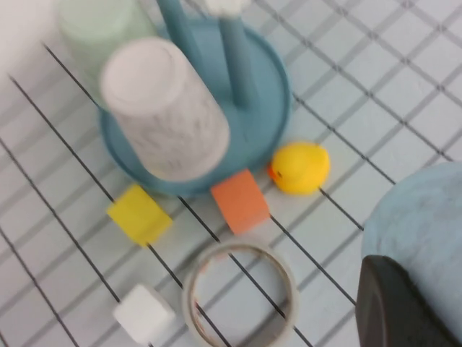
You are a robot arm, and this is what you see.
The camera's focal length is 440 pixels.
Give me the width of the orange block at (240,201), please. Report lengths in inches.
About 1.5 in, judging by the image.
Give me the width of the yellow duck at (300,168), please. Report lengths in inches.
About 2.0 in, judging by the image.
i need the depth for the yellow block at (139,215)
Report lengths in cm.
37.9 cm, roughly.
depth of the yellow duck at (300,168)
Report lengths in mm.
Roughly 370 mm from the viewpoint.
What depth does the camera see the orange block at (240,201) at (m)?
Close to 0.366 m.
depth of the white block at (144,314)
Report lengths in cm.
Roughly 35.3 cm from the viewpoint.
